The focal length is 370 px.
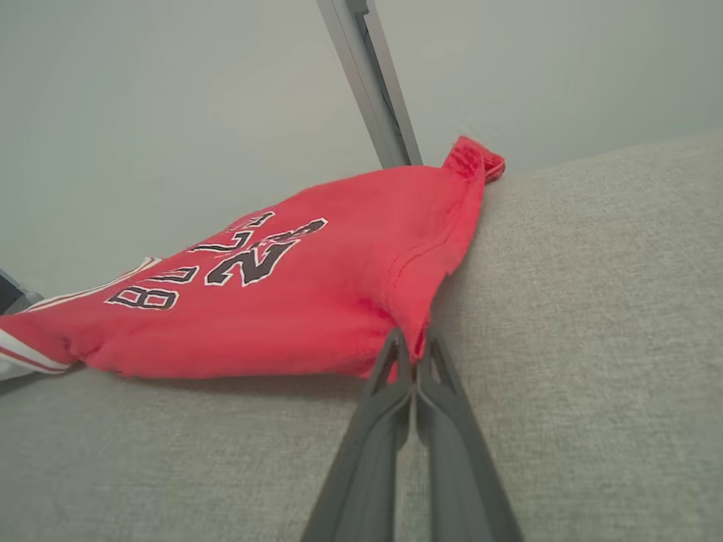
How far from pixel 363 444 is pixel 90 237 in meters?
0.982

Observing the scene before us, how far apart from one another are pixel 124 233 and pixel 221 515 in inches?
32.99

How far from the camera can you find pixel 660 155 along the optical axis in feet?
0.706

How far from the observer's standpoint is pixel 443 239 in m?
0.194

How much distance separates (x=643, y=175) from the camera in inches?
8.01

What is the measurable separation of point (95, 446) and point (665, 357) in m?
0.257

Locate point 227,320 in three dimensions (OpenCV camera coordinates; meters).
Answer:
(-0.069, 0.026, 0.198)

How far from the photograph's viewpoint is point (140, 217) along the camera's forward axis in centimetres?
79.0

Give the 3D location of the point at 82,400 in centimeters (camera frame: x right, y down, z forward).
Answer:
(-16.8, 7.9, 23.3)

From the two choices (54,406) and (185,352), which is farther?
(54,406)

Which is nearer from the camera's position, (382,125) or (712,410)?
(712,410)

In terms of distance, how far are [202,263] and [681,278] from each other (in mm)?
272

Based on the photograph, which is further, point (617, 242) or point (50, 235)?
point (50, 235)

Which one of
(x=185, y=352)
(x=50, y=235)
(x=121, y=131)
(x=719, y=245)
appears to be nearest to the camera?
(x=719, y=245)

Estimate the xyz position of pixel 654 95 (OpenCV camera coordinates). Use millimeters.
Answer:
(383, -233, 455)

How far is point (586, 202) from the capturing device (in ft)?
0.669

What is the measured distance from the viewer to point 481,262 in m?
0.191

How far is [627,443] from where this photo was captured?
0.097 metres

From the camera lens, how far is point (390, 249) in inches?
6.64

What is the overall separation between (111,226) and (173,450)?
2.622ft

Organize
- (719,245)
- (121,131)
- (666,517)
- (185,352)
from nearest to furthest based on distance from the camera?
(666,517), (719,245), (185,352), (121,131)

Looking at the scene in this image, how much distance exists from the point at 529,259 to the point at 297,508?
149 millimetres

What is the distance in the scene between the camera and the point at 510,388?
12.7 centimetres
